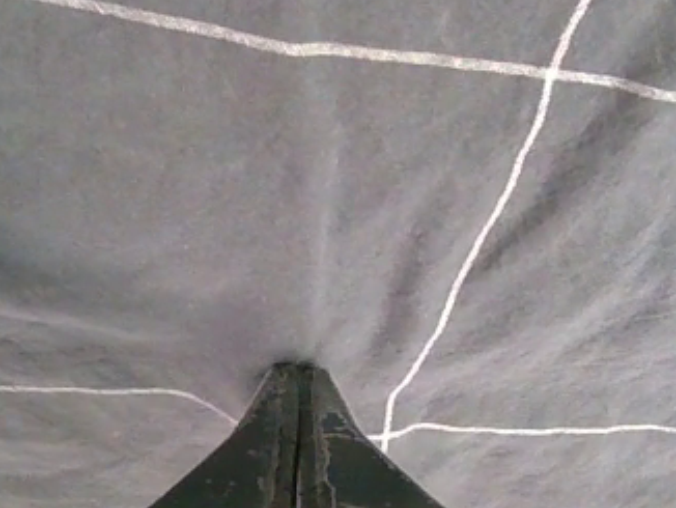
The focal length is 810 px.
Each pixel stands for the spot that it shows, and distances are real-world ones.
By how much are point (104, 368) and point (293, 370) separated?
3.9 centimetres

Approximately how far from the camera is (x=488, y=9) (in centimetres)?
10.9

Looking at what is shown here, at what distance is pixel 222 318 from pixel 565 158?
0.063 metres

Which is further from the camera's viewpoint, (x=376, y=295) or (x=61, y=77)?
(x=376, y=295)

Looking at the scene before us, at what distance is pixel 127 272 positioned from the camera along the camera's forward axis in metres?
0.136

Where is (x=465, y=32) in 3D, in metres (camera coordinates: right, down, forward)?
(0.017, -0.030, 0.111)

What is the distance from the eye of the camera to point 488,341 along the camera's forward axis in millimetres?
152

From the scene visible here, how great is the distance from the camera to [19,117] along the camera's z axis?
113mm

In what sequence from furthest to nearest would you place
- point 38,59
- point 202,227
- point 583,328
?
point 583,328 → point 202,227 → point 38,59

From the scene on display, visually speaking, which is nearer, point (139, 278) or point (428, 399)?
point (139, 278)

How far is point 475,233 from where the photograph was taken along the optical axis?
0.131 m

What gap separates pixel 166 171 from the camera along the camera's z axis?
0.400ft

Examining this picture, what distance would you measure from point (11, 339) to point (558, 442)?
0.395 feet

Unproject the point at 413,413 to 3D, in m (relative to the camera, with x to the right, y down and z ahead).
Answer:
(0.016, 0.034, 0.169)

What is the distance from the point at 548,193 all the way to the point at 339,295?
0.038m

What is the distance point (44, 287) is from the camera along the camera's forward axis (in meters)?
0.137

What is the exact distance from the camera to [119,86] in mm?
111

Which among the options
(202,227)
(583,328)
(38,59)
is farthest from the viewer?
(583,328)

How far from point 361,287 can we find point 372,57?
0.042 metres

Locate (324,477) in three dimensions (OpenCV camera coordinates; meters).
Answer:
(-0.002, 0.025, 0.091)

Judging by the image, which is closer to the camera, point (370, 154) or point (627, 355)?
point (370, 154)

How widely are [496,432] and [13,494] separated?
11.2 centimetres

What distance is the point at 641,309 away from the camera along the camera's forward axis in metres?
0.150
